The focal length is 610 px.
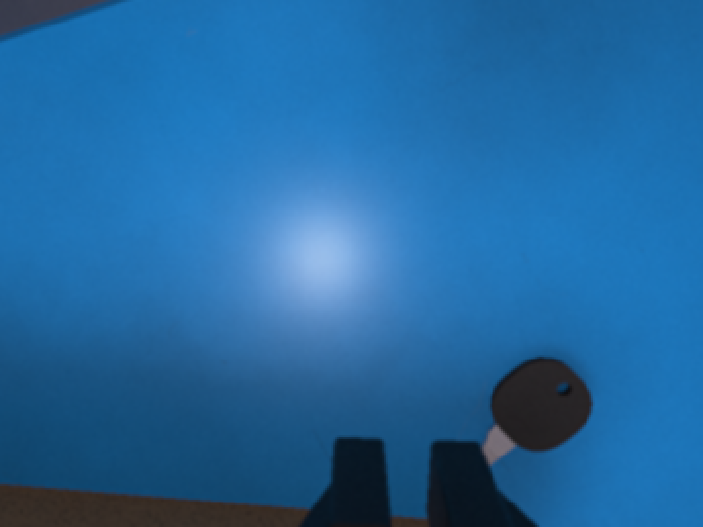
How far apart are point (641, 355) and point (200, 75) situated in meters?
0.141

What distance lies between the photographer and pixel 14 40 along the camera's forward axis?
15.4cm

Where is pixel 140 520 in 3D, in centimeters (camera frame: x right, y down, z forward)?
(-6.2, 7.5, 17.1)

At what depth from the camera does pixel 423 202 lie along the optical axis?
16.2 centimetres

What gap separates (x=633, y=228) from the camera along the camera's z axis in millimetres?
163

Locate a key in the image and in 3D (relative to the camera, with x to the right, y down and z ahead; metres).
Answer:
(535,408), at (0.053, 0.042, 0.172)

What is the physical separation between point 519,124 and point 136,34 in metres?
0.099

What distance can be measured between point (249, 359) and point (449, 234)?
67 millimetres

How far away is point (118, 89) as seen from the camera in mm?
157

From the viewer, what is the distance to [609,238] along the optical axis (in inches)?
6.45

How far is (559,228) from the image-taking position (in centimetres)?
16.3

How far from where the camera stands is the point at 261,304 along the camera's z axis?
0.169 m

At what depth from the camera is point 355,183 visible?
0.529ft

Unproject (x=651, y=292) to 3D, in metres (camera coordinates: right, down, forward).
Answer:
(0.082, 0.008, 0.167)
